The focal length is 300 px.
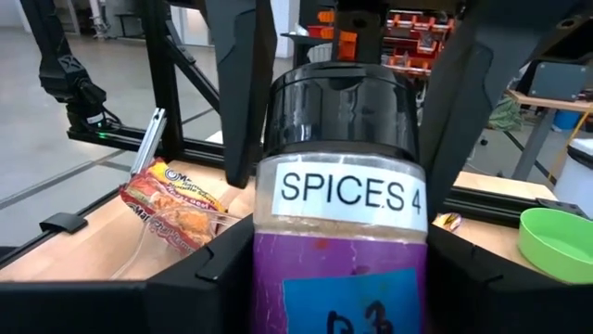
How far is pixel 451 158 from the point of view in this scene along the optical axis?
3.16 inches

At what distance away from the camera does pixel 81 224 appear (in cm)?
41.6

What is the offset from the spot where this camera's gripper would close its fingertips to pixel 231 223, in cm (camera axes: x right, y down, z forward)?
(-9.9, 5.3, 29.0)

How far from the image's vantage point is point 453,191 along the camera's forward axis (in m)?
0.526

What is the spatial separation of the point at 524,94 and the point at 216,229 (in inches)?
81.23

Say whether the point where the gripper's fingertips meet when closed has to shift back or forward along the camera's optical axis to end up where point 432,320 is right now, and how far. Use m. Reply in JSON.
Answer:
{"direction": "back", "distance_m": 0.034}

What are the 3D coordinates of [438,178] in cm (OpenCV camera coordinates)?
(3.8, 0.2, 8.1)

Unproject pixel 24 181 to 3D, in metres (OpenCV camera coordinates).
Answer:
(-1.848, 0.081, 2.003)

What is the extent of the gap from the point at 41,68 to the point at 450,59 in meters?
0.783

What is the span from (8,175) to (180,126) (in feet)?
7.499

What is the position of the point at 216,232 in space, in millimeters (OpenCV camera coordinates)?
(-104, 80, 381)

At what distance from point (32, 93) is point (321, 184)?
16.314 feet

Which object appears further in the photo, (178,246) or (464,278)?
(178,246)

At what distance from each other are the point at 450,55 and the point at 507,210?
0.495 m

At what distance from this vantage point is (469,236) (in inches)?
17.65

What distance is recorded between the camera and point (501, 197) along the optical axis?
0.511 metres

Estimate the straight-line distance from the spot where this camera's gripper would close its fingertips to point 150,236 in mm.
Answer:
380

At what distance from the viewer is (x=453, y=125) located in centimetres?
8.0

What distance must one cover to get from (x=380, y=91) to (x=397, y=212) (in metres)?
0.028

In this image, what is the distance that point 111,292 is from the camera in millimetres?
34

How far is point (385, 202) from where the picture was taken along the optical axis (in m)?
0.061

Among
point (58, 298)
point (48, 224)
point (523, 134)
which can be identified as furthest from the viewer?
point (523, 134)

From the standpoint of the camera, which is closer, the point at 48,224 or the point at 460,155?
the point at 460,155

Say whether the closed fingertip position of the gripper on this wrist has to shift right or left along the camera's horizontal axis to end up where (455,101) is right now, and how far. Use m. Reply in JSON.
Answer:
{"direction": "right", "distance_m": 0.032}

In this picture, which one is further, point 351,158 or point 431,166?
point 431,166

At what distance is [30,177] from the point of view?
2053 millimetres

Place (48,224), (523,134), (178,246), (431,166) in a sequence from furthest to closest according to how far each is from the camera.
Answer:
(523,134)
(48,224)
(178,246)
(431,166)
